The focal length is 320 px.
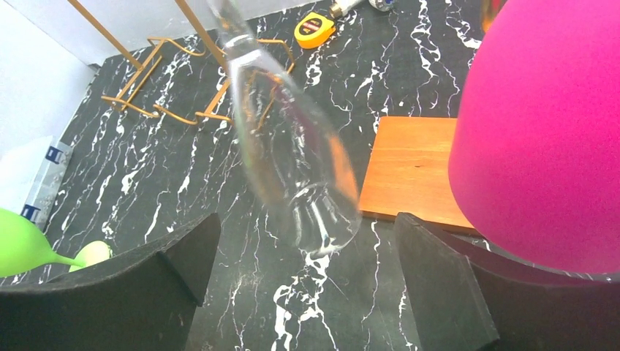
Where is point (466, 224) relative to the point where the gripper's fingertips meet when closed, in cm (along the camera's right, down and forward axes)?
(14.4, 2.2, 13.9)

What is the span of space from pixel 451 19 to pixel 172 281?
48.0cm

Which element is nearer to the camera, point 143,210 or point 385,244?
point 385,244

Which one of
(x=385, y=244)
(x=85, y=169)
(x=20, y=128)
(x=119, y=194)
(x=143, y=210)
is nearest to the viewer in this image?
(x=385, y=244)

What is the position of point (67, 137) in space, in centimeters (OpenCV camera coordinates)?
(-50.6, -8.5, 65.2)

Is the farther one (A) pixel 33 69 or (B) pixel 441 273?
(A) pixel 33 69

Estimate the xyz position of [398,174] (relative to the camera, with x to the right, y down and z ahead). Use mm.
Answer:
(92, -5, 331)

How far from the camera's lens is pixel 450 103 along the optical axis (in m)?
0.37

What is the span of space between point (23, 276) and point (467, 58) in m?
0.73

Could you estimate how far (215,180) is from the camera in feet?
1.47

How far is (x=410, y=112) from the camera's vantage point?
386 millimetres

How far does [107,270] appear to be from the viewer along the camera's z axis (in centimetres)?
8.1

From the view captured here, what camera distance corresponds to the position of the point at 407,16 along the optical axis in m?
0.46

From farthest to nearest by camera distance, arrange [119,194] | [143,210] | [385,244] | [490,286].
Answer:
[119,194] → [143,210] → [385,244] → [490,286]

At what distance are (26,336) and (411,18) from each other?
0.52 meters

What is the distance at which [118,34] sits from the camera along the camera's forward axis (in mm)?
698

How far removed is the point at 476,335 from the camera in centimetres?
7.8

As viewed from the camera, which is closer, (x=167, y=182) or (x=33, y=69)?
(x=167, y=182)

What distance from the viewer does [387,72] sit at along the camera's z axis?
0.43 meters

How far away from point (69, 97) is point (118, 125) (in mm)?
299

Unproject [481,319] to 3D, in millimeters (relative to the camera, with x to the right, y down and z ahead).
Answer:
(41, 33, 75)

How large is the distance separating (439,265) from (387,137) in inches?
10.70

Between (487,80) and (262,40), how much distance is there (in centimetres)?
52.4

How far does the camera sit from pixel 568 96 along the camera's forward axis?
0.08 m

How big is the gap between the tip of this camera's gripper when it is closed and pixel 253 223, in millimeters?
256

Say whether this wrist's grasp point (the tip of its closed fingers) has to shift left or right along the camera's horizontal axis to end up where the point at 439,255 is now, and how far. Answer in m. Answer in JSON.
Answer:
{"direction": "right", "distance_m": 0.042}

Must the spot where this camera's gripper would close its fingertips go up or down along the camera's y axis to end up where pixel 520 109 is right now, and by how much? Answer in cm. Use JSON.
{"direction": "up", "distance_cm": 3.8}
